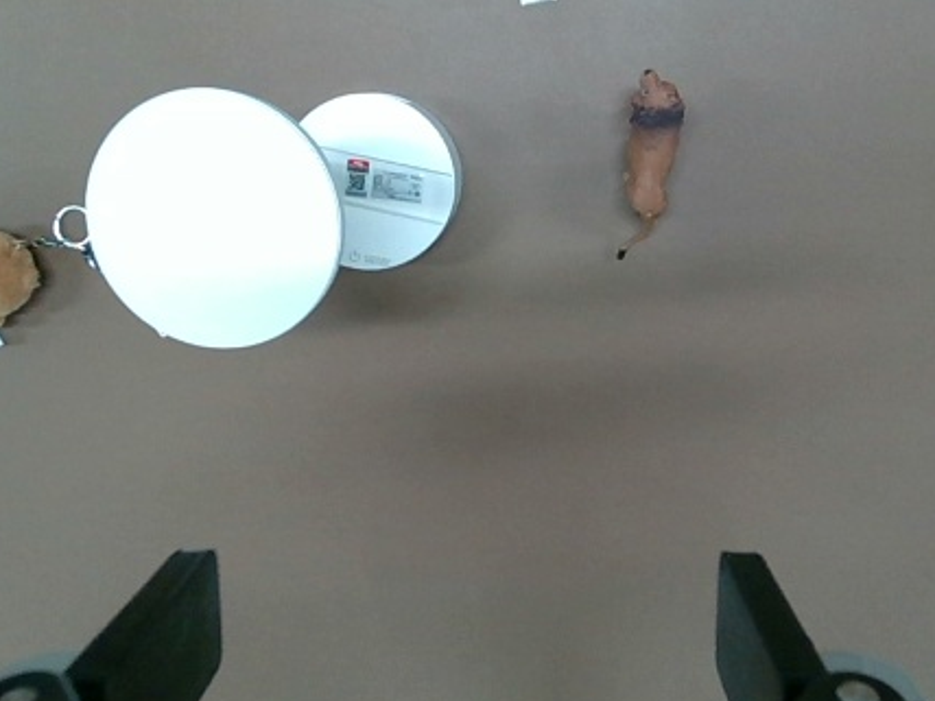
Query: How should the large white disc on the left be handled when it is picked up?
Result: Grip it gently by its rim and lift slowly, as a smaller disc lies partly beneath it and a ring is at its left edge.
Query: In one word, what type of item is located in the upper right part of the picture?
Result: Figurine
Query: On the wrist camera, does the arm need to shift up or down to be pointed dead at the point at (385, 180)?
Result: It has to go up to point at the point at (385, 180).
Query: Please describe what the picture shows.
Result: The picture shows a brown surface with two overlapping white round objects, a small brown toy animal with a dark band around its neck, a partly visible brown fuzzy item at the left edge, and two dark gripper fingers at the bottom.
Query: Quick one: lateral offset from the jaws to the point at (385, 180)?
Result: It's 8.3 centimeters left.
